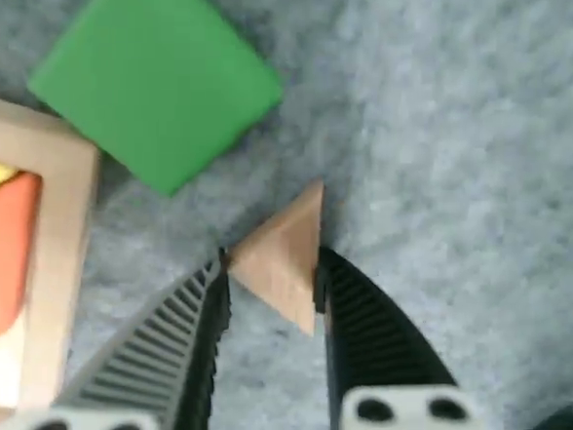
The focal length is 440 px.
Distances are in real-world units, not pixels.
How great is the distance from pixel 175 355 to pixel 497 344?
11.0 centimetres

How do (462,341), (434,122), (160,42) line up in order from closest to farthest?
(160,42)
(434,122)
(462,341)

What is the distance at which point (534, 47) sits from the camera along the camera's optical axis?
0.295 feet

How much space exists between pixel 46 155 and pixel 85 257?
0.115ft

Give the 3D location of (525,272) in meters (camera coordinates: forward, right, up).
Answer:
(0.130, 0.069, -0.017)

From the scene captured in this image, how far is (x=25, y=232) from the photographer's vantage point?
10.1cm

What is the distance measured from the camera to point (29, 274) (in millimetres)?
110

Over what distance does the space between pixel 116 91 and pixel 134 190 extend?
29 millimetres

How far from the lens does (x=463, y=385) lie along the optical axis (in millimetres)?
166

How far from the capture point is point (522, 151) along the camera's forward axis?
0.344 feet

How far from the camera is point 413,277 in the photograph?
12.8cm

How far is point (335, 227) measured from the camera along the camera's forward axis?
11.7 cm

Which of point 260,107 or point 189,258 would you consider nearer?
point 260,107

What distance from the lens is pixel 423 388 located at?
7.6cm

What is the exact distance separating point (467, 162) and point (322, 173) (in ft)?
0.11

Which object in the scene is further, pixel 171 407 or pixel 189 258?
pixel 189 258

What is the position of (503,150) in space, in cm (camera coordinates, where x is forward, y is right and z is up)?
(10.5, 5.0, 1.5)
